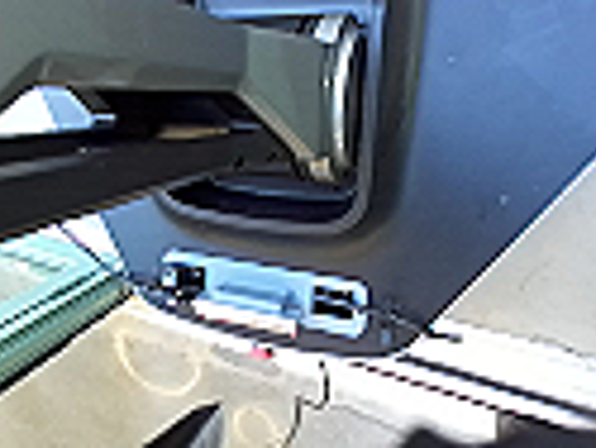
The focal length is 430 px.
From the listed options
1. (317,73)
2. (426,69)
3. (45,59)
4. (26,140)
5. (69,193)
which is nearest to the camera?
(45,59)

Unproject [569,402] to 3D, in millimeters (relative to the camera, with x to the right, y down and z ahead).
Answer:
(406, 268, 642)

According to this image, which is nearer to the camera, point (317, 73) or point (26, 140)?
point (26, 140)

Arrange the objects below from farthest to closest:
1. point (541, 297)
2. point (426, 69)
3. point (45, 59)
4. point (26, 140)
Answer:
point (541, 297) → point (426, 69) → point (26, 140) → point (45, 59)

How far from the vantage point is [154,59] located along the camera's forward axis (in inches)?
6.18

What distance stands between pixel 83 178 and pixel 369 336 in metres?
0.31

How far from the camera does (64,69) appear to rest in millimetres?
125

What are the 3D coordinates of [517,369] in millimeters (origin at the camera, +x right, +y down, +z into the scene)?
(324, 215, 635)

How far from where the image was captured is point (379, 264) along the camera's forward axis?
0.37m

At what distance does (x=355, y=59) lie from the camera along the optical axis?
0.979 feet

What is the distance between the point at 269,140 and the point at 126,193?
0.11 metres

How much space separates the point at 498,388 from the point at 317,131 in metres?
0.58

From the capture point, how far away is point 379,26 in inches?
12.31

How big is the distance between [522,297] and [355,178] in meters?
0.43

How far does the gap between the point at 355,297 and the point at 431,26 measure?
0.23 meters

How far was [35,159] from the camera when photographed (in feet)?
0.55

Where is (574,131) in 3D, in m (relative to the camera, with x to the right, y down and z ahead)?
(0.200, -0.067, 0.310)

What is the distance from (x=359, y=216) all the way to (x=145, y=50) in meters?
0.23

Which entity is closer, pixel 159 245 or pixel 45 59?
pixel 45 59

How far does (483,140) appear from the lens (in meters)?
0.33

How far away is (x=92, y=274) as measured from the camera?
2.974 ft

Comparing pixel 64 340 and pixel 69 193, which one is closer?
pixel 69 193

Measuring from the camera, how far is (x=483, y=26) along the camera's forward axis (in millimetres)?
318
